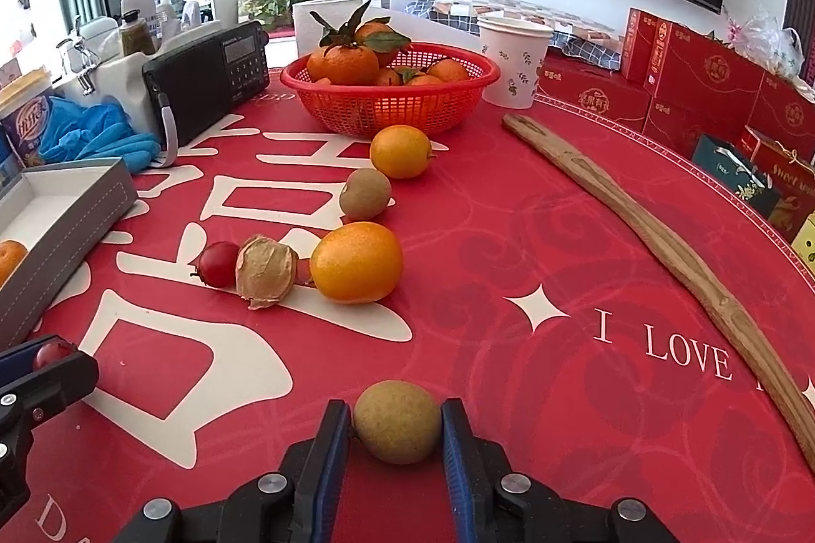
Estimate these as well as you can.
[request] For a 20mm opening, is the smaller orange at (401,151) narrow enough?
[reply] No
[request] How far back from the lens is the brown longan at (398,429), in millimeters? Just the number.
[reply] 104
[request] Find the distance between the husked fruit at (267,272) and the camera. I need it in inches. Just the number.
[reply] 6
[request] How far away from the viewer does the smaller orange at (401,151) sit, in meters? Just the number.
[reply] 0.20
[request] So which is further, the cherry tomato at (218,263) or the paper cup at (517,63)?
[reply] paper cup
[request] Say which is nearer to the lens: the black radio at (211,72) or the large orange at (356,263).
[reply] large orange
